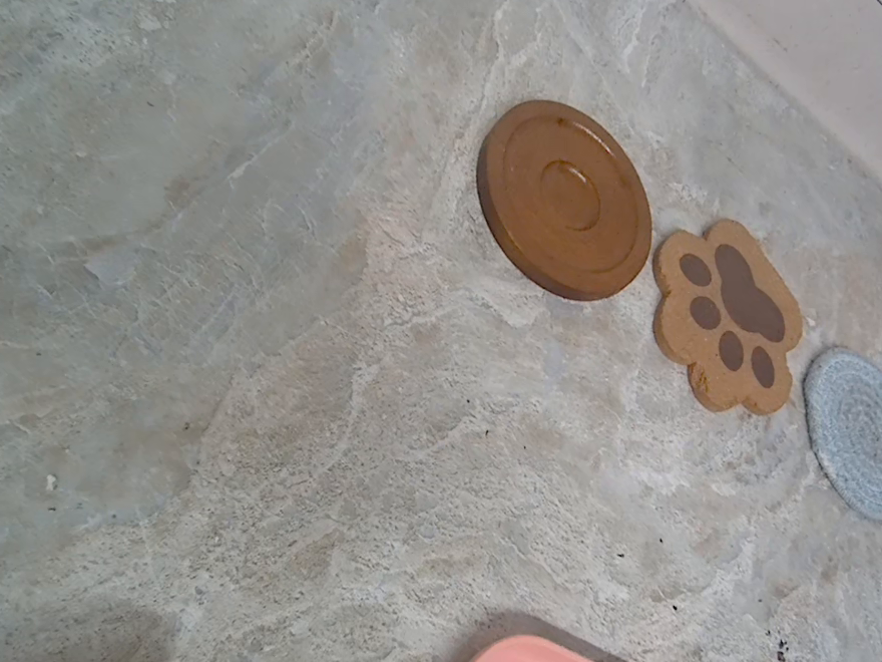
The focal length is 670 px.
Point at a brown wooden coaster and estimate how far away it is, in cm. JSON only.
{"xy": [560, 192], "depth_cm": 37.2}
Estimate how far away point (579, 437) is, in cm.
33.9
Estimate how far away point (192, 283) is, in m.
0.270
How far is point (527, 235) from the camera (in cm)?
34.9
